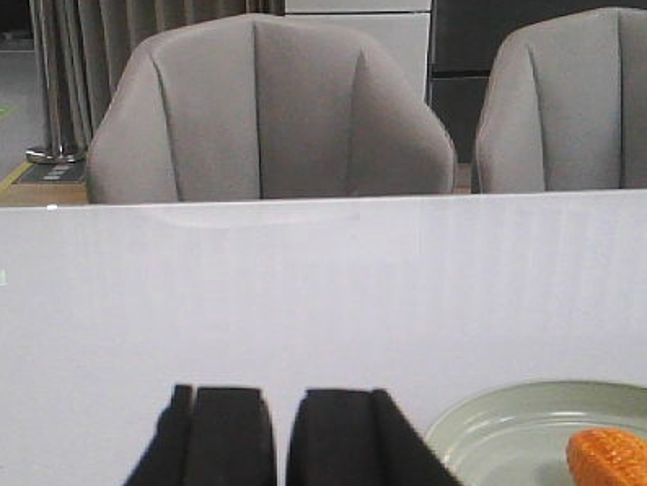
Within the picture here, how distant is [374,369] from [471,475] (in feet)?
0.467

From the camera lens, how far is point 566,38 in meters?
1.198

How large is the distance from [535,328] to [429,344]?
0.274 feet

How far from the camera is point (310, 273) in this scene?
701mm

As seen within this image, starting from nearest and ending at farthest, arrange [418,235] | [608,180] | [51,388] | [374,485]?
[374,485], [51,388], [418,235], [608,180]

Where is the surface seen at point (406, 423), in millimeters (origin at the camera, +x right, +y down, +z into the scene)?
(11, 23, 103)

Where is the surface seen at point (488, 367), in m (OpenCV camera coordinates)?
(0.110, 0.083, 0.540)

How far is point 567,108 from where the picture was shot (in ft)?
3.874

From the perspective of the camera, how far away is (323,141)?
1144mm

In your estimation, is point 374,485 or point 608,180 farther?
point 608,180

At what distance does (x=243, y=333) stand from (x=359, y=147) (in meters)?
0.583

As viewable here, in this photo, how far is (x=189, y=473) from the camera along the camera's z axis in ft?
0.297

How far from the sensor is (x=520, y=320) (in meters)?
0.606

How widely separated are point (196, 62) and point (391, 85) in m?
0.275

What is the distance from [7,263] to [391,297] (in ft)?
1.164

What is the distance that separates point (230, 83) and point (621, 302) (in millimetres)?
681

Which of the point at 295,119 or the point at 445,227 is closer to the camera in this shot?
the point at 445,227

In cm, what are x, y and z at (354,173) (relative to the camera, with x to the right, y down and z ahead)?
(4.4, -9.8, 113.5)

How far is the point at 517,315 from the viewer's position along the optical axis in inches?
24.20

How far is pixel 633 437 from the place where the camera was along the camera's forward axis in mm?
385

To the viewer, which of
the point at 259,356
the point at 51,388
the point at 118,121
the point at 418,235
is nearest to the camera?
the point at 51,388

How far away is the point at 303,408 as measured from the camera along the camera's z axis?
4.19 inches

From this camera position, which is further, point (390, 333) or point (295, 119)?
point (295, 119)
